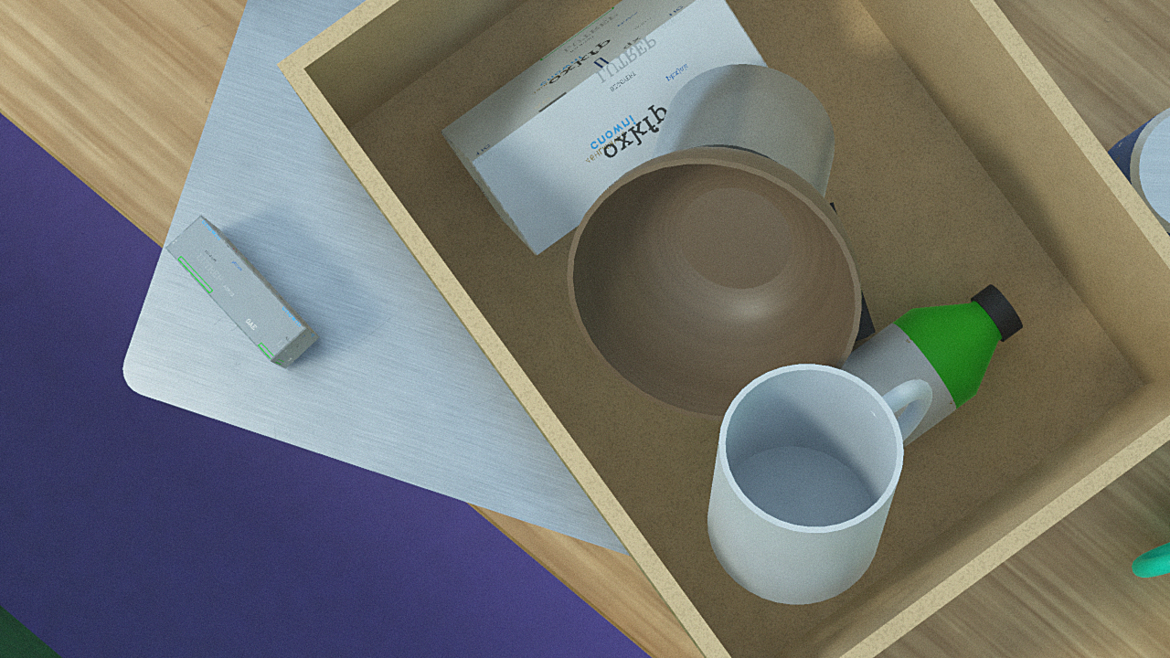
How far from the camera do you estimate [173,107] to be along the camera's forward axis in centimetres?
150.3

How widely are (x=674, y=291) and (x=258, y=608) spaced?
3.278 feet

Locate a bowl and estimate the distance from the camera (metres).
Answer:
(712, 278), 1.352 metres

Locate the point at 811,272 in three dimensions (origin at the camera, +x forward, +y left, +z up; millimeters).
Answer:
(1331, -114, 28)

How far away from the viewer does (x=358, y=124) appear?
1.497m

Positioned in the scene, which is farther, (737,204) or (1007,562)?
(1007,562)

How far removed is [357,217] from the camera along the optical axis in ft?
4.908

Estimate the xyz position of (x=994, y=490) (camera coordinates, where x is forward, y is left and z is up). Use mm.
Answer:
(1483, -230, -91)

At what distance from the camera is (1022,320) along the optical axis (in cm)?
149.0

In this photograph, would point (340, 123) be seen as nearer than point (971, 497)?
Yes

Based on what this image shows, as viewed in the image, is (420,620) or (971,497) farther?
(420,620)

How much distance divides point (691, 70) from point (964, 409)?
0.837 feet

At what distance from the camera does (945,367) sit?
1429mm

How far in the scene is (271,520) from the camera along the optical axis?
2.268 metres

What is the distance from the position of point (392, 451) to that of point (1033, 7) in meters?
0.444

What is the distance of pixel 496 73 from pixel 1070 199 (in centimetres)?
34.0

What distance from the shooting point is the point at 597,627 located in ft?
7.423

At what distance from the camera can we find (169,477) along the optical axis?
2271 millimetres
